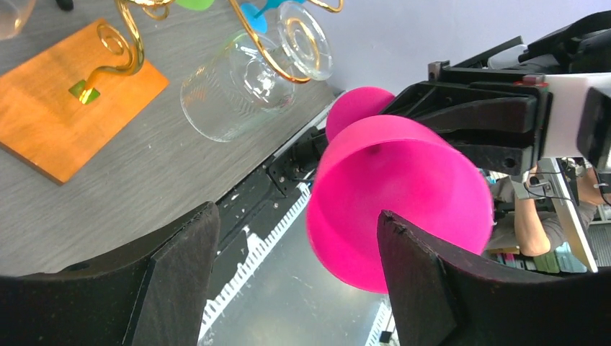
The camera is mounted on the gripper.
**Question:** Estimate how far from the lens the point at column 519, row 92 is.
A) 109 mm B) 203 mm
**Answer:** B

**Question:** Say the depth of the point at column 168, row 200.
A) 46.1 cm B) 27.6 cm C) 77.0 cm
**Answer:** A

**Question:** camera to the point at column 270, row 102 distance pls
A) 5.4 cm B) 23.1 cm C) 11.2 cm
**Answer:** B

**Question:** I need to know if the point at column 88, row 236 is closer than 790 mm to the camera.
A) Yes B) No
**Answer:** A

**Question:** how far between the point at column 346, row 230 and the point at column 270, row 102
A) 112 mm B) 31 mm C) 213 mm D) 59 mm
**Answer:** A

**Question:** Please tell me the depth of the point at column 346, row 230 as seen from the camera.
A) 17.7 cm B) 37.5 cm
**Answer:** A

